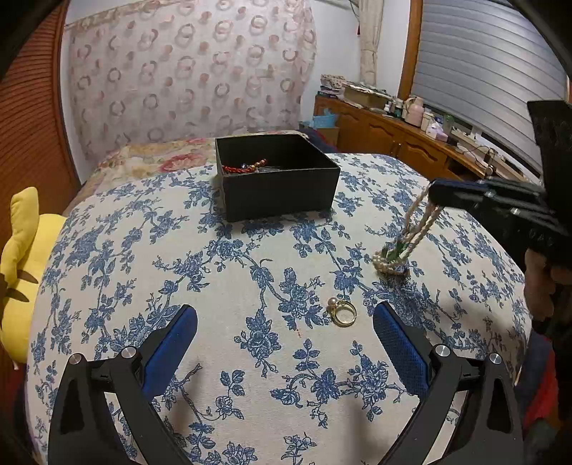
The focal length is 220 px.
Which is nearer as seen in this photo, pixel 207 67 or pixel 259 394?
pixel 259 394

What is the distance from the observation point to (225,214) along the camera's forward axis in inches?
9.53

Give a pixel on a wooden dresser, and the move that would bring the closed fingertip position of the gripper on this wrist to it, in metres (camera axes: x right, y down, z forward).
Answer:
(404,140), offset (0.804, -0.738, 1.087)

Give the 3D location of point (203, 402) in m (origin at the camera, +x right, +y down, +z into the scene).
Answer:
(-0.052, 0.102, 0.107)

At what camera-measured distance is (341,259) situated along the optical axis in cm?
20.8

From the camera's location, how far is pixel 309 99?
192.2 cm

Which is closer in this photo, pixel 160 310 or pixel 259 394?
pixel 259 394

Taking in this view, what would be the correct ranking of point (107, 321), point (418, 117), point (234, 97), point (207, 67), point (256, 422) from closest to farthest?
1. point (256, 422)
2. point (107, 321)
3. point (418, 117)
4. point (207, 67)
5. point (234, 97)

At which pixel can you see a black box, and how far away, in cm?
(277, 178), 21.2 cm

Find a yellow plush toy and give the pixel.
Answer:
(21, 258)

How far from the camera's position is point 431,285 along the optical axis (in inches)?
7.53

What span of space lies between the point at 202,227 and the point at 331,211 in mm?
152

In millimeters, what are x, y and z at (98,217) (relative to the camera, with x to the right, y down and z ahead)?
(-260, -37, 222)

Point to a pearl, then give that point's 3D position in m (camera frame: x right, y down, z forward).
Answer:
(341, 313), at (0.044, 0.056, 0.166)

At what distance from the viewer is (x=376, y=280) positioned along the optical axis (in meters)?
0.193

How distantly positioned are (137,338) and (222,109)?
2.075m

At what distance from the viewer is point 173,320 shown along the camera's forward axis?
9.0 cm

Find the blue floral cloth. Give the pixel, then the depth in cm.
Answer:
[214, 271], 18.4 cm

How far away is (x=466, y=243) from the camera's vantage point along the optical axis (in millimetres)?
252

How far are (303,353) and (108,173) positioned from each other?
3.955 feet

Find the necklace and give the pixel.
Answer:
[410,233]

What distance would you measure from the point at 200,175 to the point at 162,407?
30.4cm

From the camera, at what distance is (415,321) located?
162 millimetres
